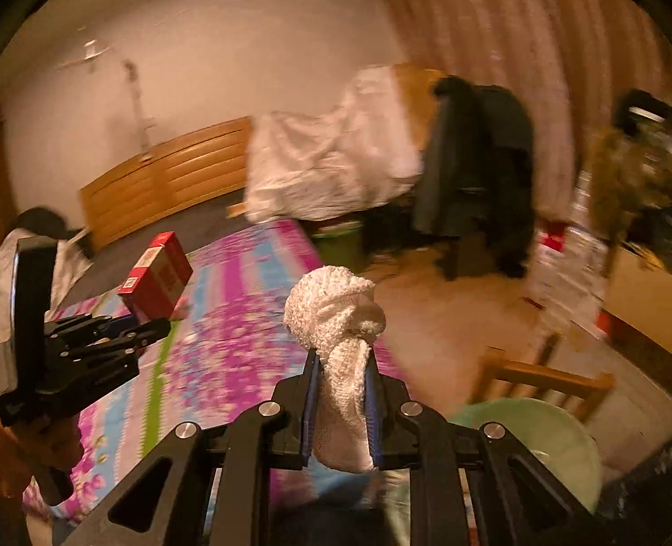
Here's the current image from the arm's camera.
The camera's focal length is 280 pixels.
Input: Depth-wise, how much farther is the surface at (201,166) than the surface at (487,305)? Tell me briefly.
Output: About 477mm.
